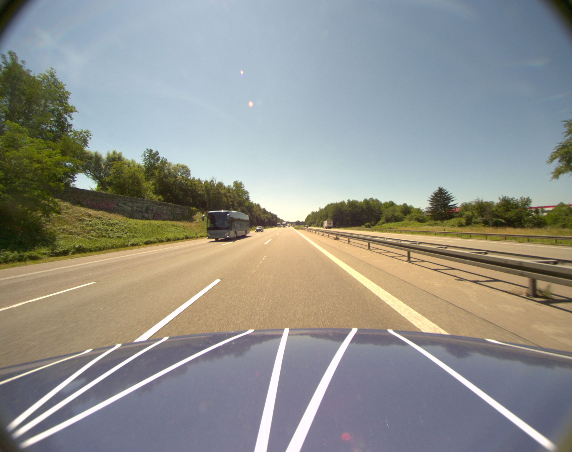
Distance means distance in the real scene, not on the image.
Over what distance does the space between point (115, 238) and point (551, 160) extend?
2166 inches

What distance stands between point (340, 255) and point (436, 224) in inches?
3251

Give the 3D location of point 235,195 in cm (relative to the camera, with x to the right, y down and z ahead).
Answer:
(-1893, -1191, 7338)

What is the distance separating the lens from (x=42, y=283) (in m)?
6.70

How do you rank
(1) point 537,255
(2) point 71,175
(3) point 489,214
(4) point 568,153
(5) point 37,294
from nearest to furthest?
(5) point 37,294 → (1) point 537,255 → (2) point 71,175 → (4) point 568,153 → (3) point 489,214

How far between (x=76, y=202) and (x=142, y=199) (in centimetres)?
870

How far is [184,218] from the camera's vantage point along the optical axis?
40.9 m

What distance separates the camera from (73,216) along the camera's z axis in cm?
1824

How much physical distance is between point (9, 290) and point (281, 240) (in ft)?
56.9

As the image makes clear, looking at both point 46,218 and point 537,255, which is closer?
point 537,255

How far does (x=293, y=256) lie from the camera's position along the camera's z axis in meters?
10.6

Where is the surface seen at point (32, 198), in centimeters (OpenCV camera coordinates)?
(-1701, -196, 1344)

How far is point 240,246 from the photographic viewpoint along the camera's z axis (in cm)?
1686

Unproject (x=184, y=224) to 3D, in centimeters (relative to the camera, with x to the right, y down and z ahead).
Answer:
(-1754, -63, 3428)

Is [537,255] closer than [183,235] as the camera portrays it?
Yes

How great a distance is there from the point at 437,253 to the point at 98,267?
13535 millimetres

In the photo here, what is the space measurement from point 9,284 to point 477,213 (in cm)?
8832

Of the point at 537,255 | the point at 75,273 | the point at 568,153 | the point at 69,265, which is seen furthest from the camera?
the point at 568,153

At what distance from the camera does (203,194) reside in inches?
2202

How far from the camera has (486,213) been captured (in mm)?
60281

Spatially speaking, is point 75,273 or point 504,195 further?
point 504,195

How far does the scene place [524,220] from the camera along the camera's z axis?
57.0 metres

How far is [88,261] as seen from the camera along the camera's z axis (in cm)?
1119
